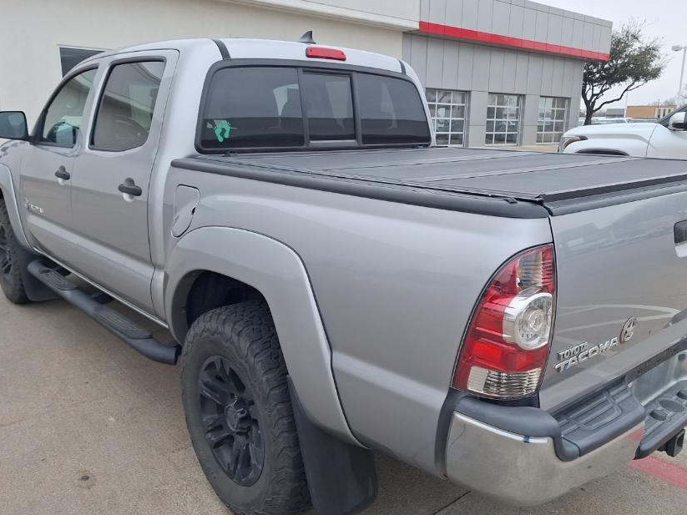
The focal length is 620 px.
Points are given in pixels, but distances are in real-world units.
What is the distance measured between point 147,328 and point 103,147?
5.70 feet

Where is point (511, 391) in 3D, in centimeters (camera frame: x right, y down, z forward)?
(46, 36, 166)

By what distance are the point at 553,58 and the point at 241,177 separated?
102 feet

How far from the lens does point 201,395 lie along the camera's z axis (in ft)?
8.87

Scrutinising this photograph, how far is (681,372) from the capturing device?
7.84 ft

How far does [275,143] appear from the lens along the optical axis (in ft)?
11.2

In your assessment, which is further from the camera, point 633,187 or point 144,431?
point 144,431

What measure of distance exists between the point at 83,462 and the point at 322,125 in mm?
2174

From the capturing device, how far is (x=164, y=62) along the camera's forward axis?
3.18 meters

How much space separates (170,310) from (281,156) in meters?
0.98

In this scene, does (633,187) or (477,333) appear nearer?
(477,333)

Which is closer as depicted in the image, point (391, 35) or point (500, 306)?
point (500, 306)

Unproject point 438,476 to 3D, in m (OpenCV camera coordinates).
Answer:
(0.29, 0.66, 1.83)

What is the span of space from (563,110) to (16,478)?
3272cm

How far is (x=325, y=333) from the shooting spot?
2003 millimetres

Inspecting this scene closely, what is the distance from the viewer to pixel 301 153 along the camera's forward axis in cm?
348

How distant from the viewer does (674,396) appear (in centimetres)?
233

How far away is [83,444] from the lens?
3.18 m

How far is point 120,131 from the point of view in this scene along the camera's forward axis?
3.44m

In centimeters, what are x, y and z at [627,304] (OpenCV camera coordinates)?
(90, 15, 190)

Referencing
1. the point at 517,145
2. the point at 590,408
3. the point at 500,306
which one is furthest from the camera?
the point at 517,145

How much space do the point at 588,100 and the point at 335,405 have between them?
138 ft

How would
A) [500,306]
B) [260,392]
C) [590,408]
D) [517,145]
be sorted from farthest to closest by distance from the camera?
[517,145] > [260,392] > [590,408] > [500,306]
